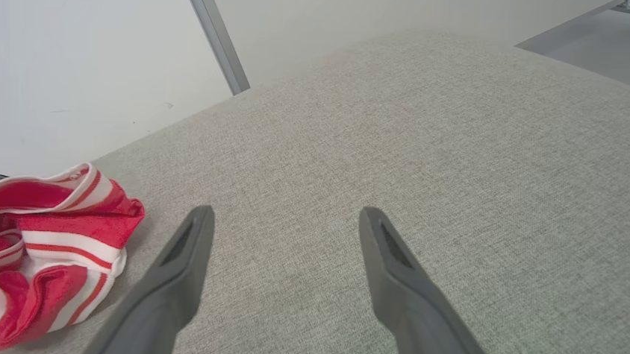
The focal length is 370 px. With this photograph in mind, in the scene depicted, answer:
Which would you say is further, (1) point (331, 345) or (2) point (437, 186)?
(2) point (437, 186)

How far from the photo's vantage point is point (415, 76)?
33.9cm

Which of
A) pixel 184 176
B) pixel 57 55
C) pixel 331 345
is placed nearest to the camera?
pixel 331 345

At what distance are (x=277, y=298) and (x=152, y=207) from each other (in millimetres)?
135

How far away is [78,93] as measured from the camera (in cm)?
51.9

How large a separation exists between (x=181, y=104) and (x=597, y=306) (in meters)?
0.571

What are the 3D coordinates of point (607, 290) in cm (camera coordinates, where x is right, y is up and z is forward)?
(12.6, -4.9, 17.0)

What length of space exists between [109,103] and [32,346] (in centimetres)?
42.8

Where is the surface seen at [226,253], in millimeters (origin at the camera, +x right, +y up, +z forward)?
(-55, -47, 226)

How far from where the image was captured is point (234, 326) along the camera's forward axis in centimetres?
19.3

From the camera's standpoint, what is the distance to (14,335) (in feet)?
0.558

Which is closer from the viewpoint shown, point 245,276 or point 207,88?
point 245,276

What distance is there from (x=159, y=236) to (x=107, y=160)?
0.604ft

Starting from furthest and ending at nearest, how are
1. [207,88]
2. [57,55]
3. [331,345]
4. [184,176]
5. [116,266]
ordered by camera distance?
[207,88], [57,55], [184,176], [116,266], [331,345]

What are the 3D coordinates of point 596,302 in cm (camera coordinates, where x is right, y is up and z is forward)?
(11.9, -5.4, 16.8)

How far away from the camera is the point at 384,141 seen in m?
0.274

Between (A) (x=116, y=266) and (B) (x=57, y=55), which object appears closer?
(A) (x=116, y=266)

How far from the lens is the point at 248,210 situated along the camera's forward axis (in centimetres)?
24.9

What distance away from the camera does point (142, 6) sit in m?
0.497

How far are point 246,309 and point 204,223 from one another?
114mm

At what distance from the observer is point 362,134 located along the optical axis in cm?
28.6

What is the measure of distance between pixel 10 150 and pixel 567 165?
2.230 ft

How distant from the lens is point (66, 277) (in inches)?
7.16
